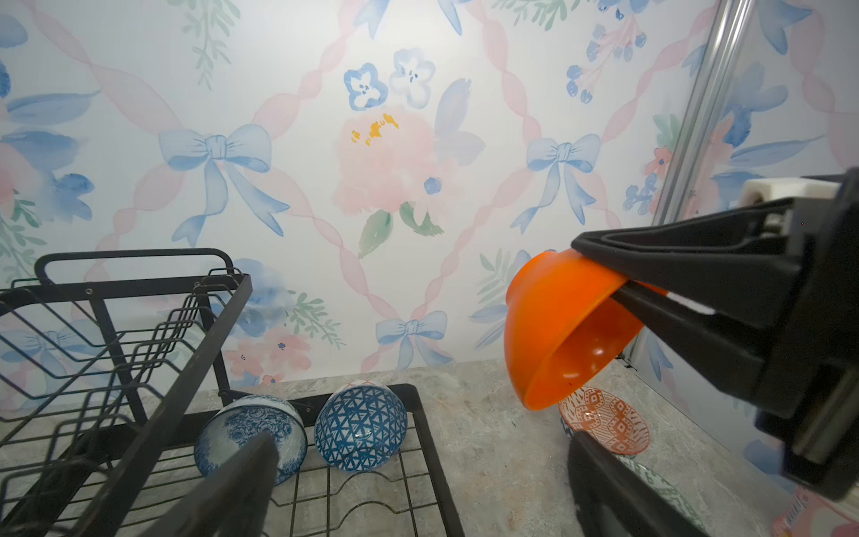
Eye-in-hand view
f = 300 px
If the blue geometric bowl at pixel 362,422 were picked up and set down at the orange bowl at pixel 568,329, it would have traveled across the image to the right.
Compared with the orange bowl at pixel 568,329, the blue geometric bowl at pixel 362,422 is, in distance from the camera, farther.
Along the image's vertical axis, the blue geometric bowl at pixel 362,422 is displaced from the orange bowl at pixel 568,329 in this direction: down.
